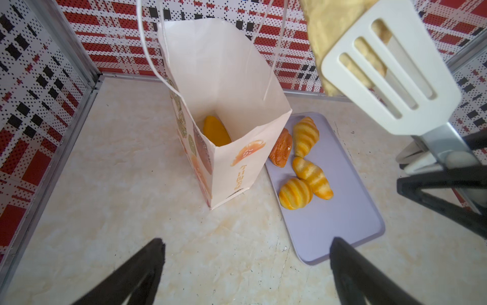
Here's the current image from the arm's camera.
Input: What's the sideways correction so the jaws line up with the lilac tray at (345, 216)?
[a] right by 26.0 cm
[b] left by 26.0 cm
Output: a
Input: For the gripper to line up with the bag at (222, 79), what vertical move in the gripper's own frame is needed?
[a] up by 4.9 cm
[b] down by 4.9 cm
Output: a
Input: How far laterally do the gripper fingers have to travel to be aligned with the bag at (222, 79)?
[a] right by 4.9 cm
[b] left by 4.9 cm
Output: b
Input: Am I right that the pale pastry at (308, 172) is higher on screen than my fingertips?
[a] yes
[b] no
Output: a
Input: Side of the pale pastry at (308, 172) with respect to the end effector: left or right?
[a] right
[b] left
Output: a
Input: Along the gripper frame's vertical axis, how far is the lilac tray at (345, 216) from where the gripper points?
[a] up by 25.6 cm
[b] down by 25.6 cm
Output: b
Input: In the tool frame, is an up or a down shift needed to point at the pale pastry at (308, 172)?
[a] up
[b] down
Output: b
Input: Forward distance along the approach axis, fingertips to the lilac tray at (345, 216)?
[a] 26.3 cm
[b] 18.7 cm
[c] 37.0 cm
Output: a
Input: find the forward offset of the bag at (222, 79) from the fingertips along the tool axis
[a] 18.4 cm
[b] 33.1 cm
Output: b
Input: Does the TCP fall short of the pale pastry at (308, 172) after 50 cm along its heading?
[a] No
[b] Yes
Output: a
